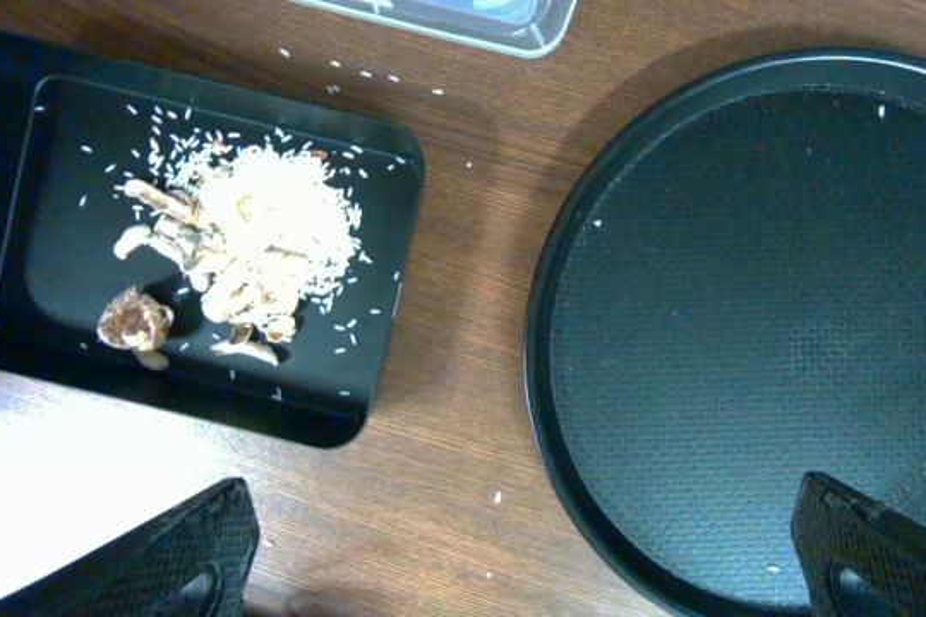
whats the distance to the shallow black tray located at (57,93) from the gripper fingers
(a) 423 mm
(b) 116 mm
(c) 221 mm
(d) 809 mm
a
